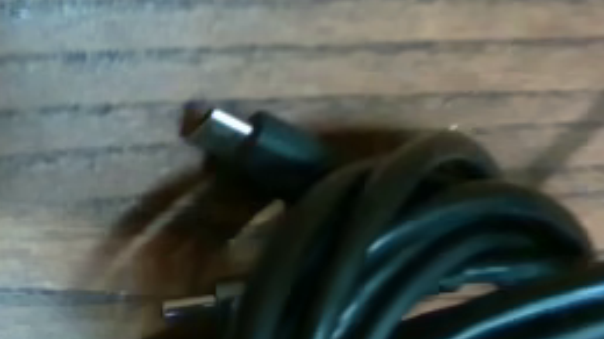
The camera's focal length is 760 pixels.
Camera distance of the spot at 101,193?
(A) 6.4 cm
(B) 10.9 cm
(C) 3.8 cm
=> B
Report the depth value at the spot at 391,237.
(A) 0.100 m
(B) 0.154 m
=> A
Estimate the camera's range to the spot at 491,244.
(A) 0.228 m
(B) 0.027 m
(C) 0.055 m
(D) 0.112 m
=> D
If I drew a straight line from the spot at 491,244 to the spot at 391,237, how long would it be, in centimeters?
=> 1.9 cm
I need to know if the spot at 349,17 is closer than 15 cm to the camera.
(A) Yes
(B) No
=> A
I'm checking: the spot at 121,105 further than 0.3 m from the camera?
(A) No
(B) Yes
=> A
